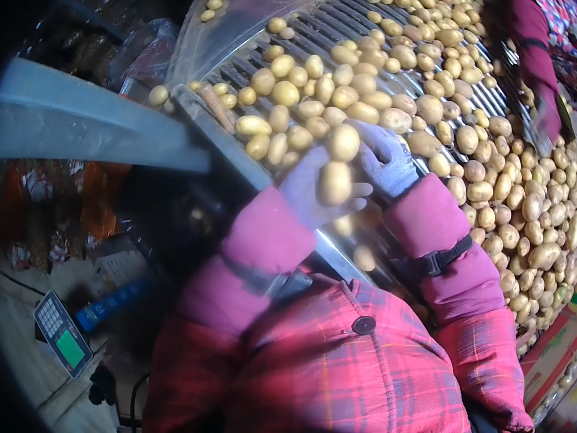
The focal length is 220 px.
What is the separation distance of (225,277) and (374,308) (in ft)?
0.551

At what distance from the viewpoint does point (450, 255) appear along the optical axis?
21.2cm

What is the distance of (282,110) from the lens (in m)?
0.329

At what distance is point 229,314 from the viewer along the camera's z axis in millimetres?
241

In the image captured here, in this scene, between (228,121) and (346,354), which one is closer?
(346,354)

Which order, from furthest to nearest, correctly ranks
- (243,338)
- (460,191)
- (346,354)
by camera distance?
(460,191) → (243,338) → (346,354)

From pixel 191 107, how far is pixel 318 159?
24.9 cm

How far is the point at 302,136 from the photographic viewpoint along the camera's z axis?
1.065 ft

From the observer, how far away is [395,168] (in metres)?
0.235

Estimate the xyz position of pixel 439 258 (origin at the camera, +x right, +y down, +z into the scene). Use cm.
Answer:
(18.5, 5.3, 22.4)

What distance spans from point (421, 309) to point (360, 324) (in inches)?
9.69

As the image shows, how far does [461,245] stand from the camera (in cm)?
20.7

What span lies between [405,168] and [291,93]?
22.2cm

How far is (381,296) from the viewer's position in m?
0.205

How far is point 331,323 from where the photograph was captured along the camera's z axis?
0.182m

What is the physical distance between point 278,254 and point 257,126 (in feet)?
0.688

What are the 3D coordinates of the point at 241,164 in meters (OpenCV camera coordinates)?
(-0.071, -0.077, 0.323)

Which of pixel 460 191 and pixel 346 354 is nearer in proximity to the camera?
pixel 346 354

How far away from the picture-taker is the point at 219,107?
317 mm

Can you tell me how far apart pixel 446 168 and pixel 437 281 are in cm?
21.0

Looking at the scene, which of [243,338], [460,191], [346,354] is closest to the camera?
[346,354]

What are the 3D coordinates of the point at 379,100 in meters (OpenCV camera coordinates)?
(0.141, -0.188, 0.299)
